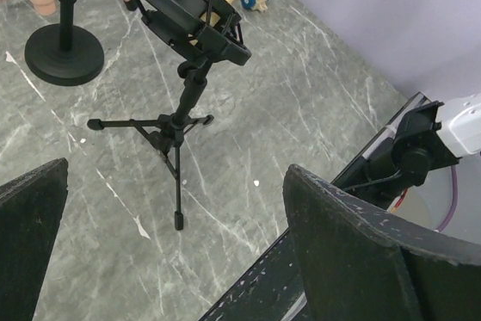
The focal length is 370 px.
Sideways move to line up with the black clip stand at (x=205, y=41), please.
Right by 0.014 metres.

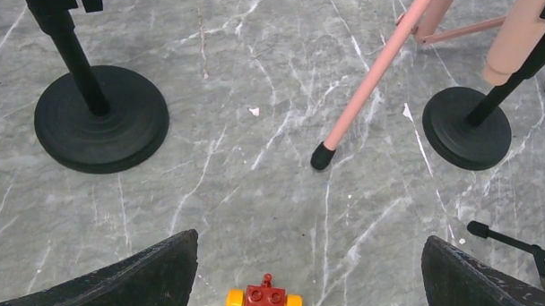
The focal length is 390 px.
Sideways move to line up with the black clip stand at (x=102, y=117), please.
Left by 0.202 metres.

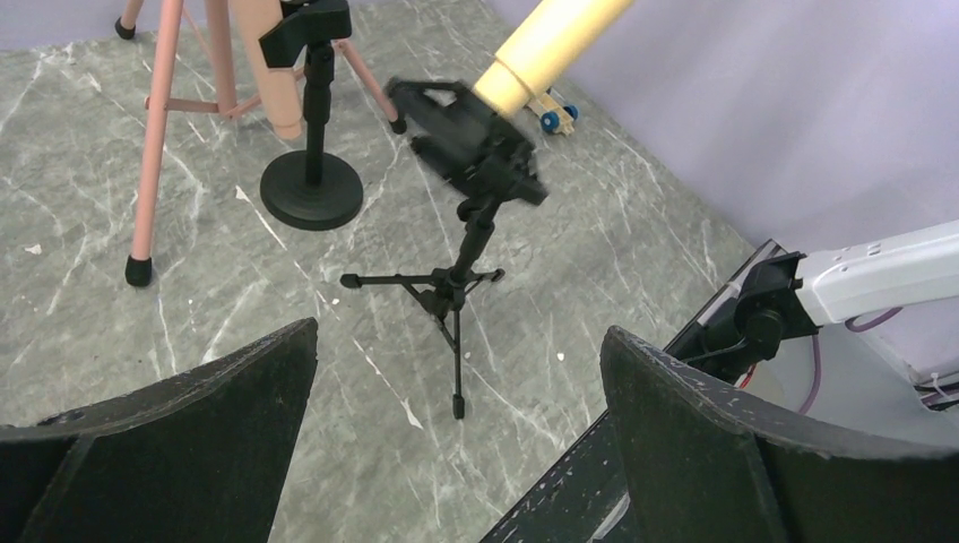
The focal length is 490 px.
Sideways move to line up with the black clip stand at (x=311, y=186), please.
Left by 0.180 metres.

